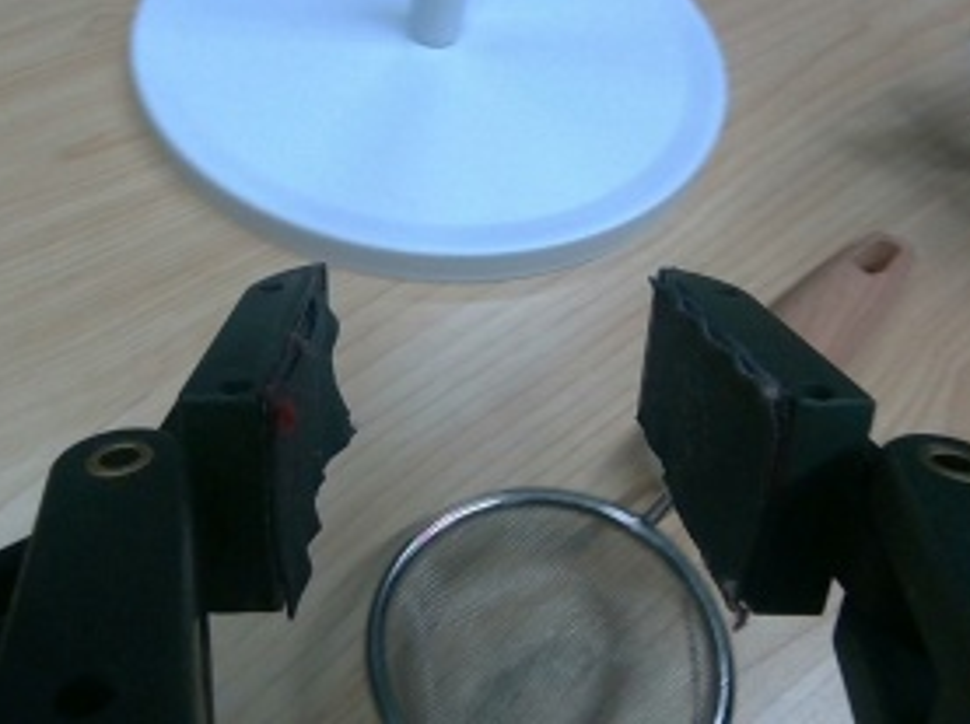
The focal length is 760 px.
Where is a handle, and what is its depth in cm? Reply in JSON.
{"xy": [845, 278], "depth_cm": 21.6}
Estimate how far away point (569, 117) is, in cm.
25.7
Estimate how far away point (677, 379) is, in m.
0.095
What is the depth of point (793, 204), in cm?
25.5
